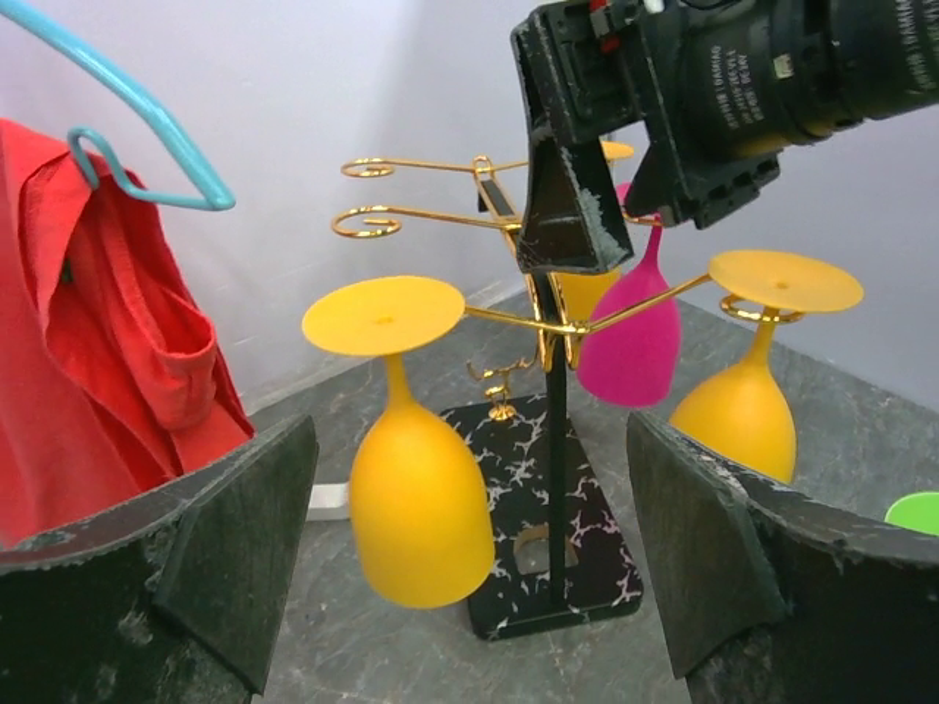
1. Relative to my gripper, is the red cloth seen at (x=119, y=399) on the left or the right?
Left
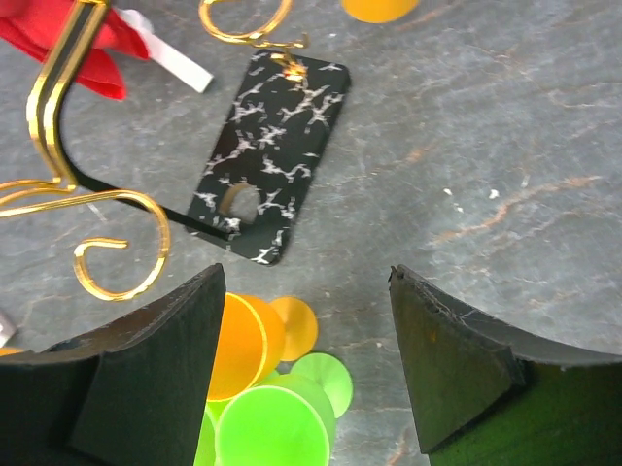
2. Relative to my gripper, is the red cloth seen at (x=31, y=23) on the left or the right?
Left
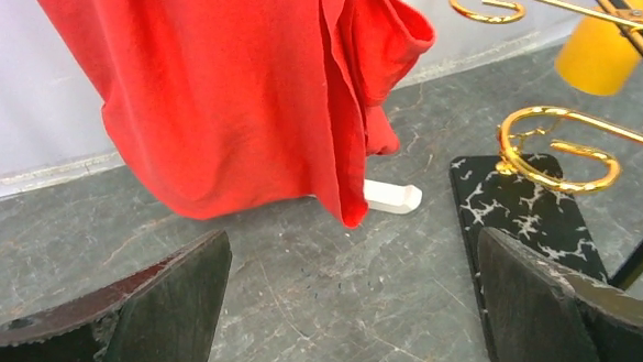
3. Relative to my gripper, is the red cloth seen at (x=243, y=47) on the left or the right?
Left
